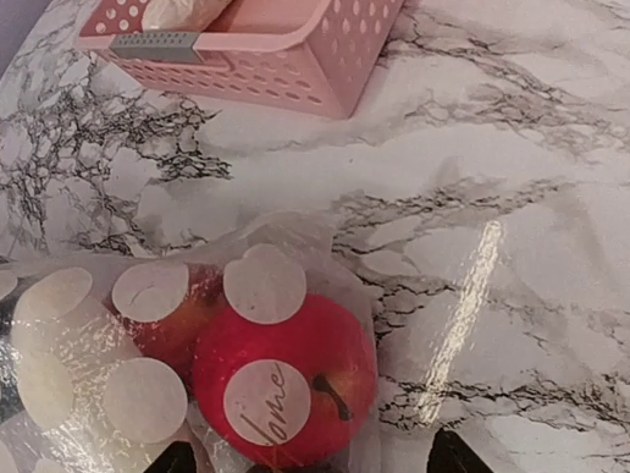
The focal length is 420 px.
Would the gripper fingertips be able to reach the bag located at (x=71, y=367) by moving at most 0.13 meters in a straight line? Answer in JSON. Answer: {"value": true}
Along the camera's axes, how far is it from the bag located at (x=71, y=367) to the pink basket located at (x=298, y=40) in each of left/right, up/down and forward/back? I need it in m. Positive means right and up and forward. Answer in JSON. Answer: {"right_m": 0.084, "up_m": 0.132, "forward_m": 0.030}
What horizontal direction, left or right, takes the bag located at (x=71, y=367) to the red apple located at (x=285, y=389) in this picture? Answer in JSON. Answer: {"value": "right"}
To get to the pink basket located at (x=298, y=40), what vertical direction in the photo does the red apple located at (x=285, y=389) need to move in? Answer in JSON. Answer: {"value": "up"}
